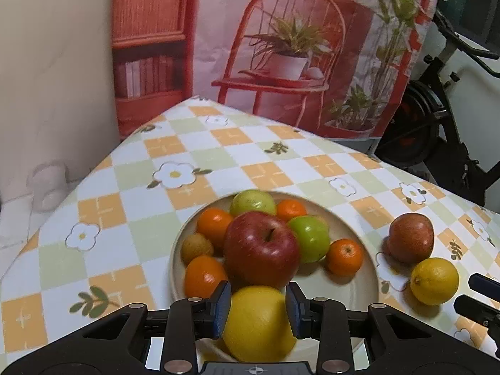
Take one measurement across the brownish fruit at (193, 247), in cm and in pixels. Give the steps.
Actual size ≈ 2.8 cm
Edges: (180, 253), (210, 242)
Size in the image = √((210 − 180)² + (253 − 242)²) = 32 px
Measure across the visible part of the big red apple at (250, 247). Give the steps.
Actual size ≈ 6.0 cm
Edges: (224, 244), (300, 254)
Size in the image = √((300 − 224)² + (254 − 244)²) = 77 px
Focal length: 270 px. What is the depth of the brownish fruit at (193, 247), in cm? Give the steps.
Depth = focal length × actual size ÷ size in the image = 270 × 2.8 ÷ 32 = 23.6 cm
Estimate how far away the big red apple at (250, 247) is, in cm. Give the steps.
Depth = focal length × actual size ÷ size in the image = 270 × 6.0 ÷ 77 = 21.0 cm
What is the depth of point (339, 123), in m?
1.069
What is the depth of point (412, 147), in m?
1.213
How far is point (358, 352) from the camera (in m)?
0.200
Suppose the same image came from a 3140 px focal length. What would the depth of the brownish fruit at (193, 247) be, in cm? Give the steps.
Depth = focal length × actual size ÷ size in the image = 3140 × 2.8 ÷ 32 = 274.8 cm
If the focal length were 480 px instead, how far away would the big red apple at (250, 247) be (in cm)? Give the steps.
Depth = focal length × actual size ÷ size in the image = 480 × 6.0 ÷ 77 = 37.4 cm
